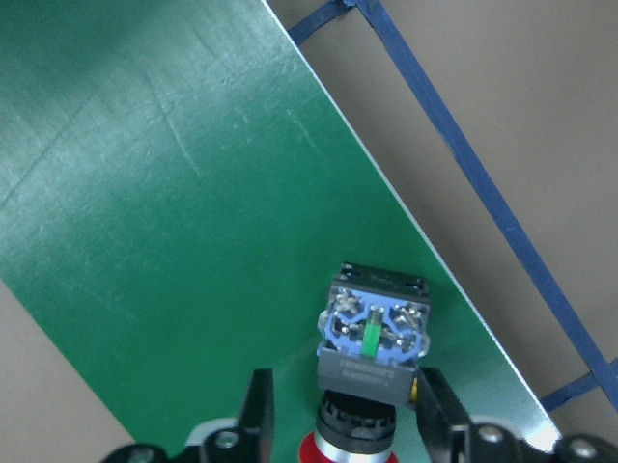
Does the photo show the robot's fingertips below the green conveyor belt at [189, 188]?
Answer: yes
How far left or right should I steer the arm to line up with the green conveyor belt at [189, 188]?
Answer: 5.8cm left
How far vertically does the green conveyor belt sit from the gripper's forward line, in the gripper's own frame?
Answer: 7.2cm up
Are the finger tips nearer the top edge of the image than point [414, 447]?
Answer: yes
